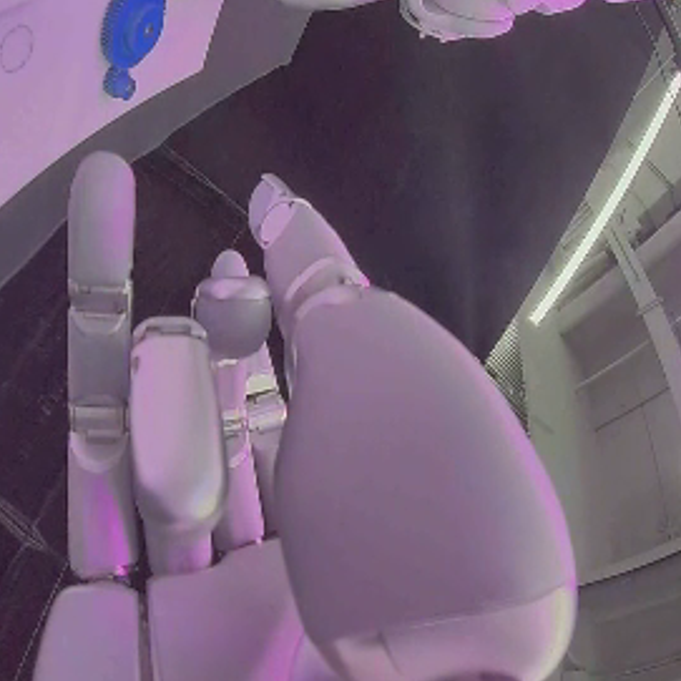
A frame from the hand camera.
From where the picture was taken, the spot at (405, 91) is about 0.9 m away.
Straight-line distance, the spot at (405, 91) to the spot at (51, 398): 1.1 m.
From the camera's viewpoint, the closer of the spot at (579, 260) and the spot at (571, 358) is the spot at (579, 260).
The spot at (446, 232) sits 1.1 m from the camera.
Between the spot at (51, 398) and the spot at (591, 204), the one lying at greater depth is the spot at (591, 204).
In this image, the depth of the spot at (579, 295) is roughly 2.5 m.
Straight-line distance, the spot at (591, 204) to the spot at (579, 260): 0.7 m.
